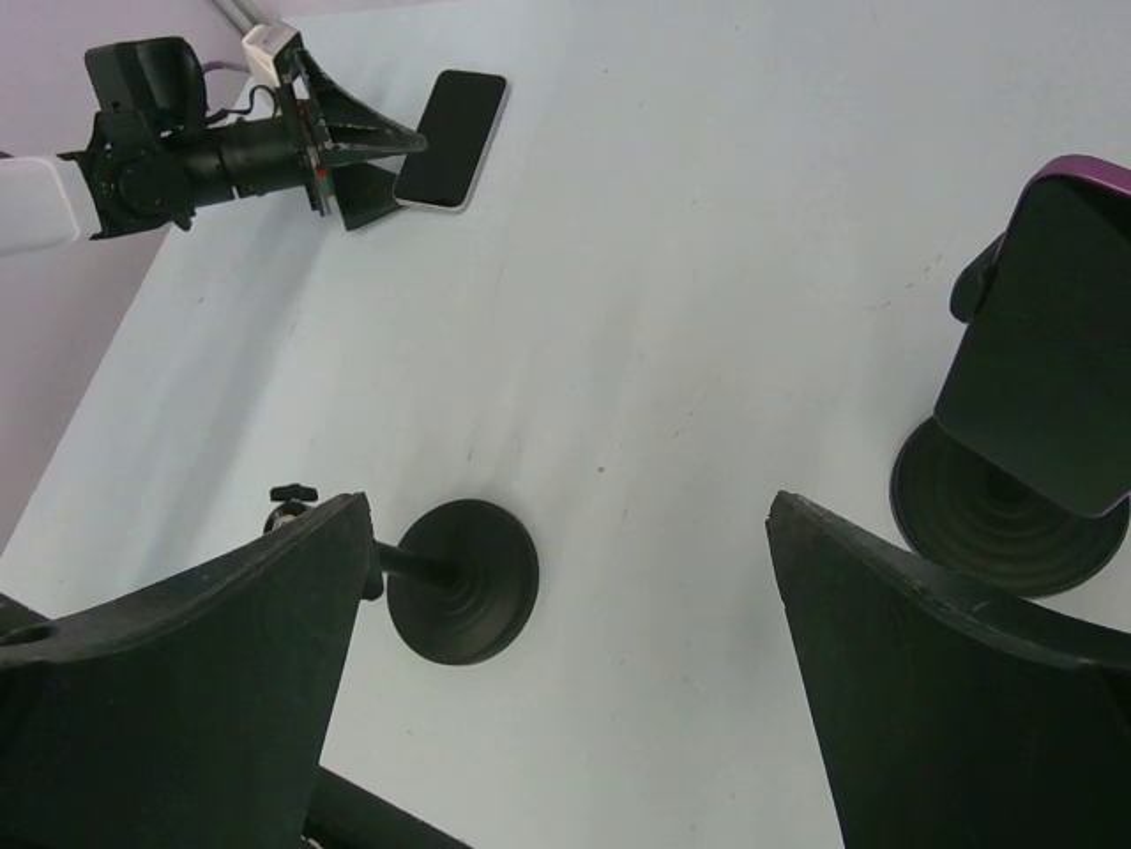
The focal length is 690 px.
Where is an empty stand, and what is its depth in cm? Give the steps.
Position in the image: (463, 604)
Endpoints: (393, 620), (533, 545)
Apparent size = √((533 - 393)² + (620 - 545)²) = 159 px
Actual size ≈ 11.3 cm
Distance = focal length · actual size / apparent size = 690 · 11.3 / 159 = 49.0 cm
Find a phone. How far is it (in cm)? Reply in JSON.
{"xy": [451, 140], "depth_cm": 63.2}
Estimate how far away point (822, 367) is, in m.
0.44
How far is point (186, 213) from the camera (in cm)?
51.6
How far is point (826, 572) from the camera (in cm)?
11.7
